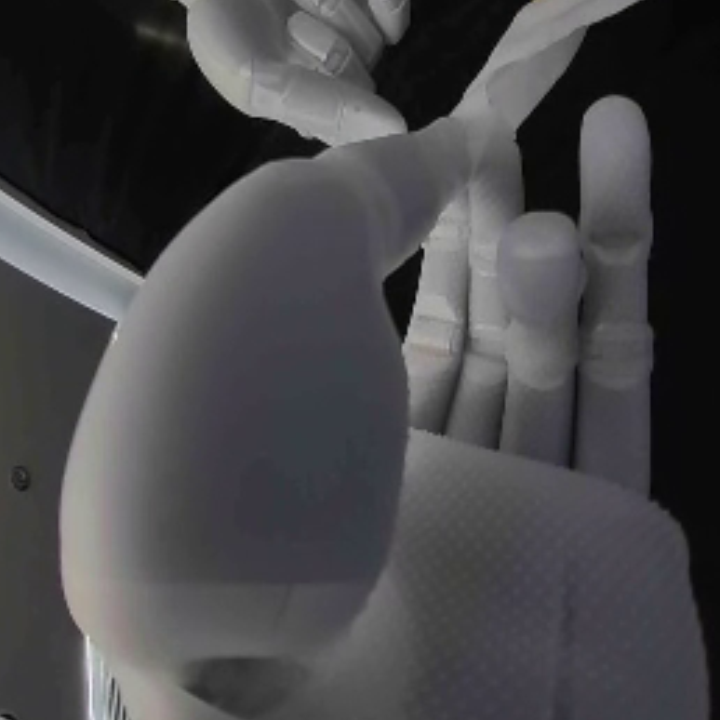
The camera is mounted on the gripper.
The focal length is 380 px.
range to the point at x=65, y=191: 110.5 cm
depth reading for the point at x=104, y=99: 90.7 cm
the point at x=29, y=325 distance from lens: 101.4 cm
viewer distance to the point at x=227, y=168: 122.1 cm
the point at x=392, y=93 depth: 82.3 cm
